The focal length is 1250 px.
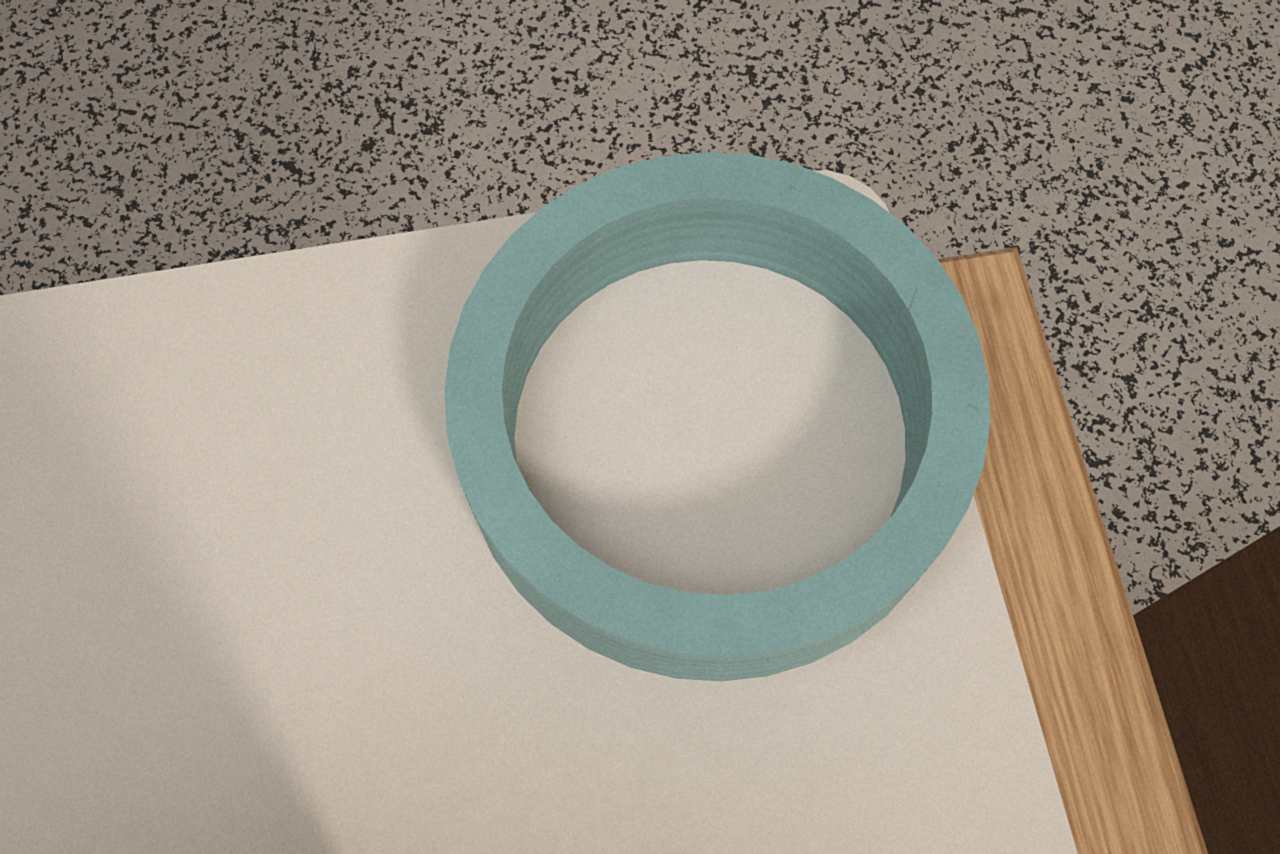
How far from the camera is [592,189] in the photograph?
9.25 inches

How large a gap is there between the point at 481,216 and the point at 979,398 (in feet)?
3.724

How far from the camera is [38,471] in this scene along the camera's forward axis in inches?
9.46

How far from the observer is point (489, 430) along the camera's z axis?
0.713 feet

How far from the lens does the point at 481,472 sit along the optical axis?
215mm

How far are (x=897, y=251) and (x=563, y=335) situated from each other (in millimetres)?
68

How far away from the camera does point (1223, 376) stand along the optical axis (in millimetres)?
1243

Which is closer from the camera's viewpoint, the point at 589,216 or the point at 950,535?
the point at 950,535

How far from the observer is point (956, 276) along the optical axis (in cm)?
25.6

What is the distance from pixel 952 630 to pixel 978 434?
0.038 meters

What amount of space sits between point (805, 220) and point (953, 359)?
38mm

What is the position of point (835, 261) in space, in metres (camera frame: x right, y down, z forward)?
(0.038, -0.032, 0.240)

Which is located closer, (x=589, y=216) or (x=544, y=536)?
(x=544, y=536)

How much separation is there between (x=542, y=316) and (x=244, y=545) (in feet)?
0.232

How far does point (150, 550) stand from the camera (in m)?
0.235

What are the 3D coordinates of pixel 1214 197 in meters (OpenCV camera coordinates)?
(0.606, -0.242, 1.317)

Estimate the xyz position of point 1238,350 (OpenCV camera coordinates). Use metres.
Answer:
(0.601, -0.077, 1.253)

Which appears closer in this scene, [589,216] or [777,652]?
[777,652]

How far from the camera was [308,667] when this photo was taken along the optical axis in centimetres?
22.7

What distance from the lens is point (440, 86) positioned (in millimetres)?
1370
